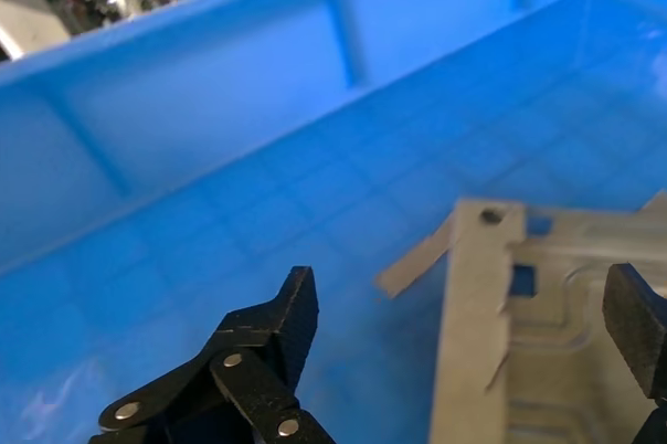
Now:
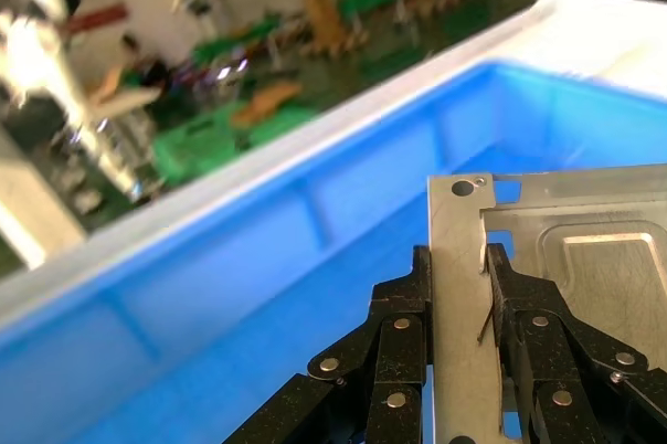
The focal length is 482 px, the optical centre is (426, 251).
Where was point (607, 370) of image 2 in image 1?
on the gripper
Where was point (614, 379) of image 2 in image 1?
on the gripper
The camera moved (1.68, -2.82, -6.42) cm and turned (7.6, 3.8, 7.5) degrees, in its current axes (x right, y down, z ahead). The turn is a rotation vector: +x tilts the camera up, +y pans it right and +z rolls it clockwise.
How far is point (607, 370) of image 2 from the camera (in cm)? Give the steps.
Match in image 1: it moves with the camera, so can't triangulate
Depth ≈ 10.5 cm
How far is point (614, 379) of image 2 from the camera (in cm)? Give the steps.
Match in image 1: it moves with the camera, so can't triangulate
Depth ≈ 10.3 cm
